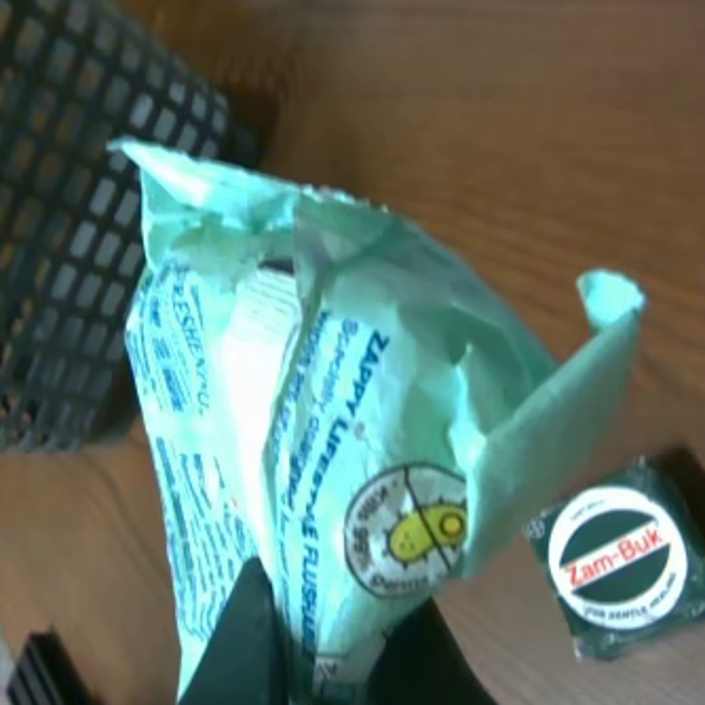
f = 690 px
Along the horizontal axis of the image, is the round label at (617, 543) left or right of the teal packet at (372, 425)?
Answer:
Right.
If the green packet at (640, 583) is the reference, is the teal packet at (372, 425) closer to the camera or farther away?
Answer:
Closer.
What horizontal direction, left or right, takes the teal packet at (372, 425) to the green packet at (640, 583) in this picture?
Answer:
Right.
On the screen, to get to the teal packet at (372, 425), which vertical direction does the round label need to take?
Answer:
Up.
With the gripper camera view in mind, would the green packet at (640, 583) be narrower than 1 inch?
Answer:
No.
Is the round label closer to the camera or farther from it than the teal packet at (372, 425)?
Answer:
Farther.
Is a finger opening of 1 inch too small for the round label?
Answer:
Yes.
